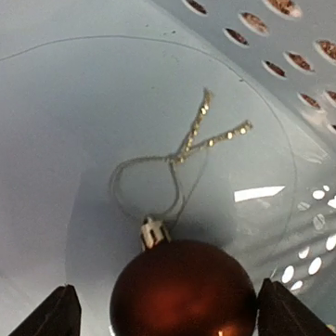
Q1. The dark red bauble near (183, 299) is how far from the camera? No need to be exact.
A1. Close to 8 cm.

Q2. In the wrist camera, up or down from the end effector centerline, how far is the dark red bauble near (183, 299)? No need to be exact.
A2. Looks like 1 cm up.

